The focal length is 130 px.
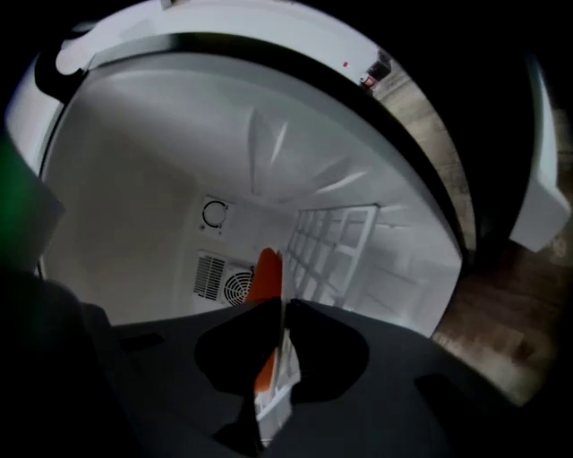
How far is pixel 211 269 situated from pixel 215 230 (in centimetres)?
7.2

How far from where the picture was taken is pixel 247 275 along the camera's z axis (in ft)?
0.746

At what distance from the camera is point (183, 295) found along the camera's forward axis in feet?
0.690

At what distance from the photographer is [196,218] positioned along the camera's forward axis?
0.205 metres

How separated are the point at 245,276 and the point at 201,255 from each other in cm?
8.6

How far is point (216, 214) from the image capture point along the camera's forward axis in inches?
8.30

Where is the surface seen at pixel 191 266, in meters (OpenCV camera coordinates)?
(-0.174, 0.069, 0.209)

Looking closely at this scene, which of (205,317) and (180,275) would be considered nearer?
(205,317)

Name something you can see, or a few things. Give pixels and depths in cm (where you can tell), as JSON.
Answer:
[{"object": "orange carrot", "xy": [266, 273]}, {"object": "fan vent", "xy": [224, 282], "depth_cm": 22.2}, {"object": "white plate", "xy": [286, 279]}]

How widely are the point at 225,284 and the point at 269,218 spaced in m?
0.143

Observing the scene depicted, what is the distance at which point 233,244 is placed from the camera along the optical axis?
0.220 metres

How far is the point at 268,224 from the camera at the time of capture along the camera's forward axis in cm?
22.8

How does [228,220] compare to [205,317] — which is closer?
[205,317]

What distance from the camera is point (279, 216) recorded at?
9.04 inches

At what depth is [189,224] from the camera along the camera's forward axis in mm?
202

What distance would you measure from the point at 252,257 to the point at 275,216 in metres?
0.082

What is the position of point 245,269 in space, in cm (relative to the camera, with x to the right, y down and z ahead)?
(-7.4, 7.4, 22.8)
